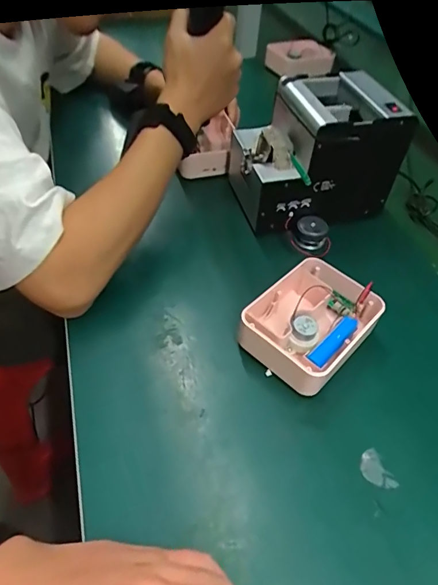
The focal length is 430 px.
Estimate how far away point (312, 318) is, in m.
0.410
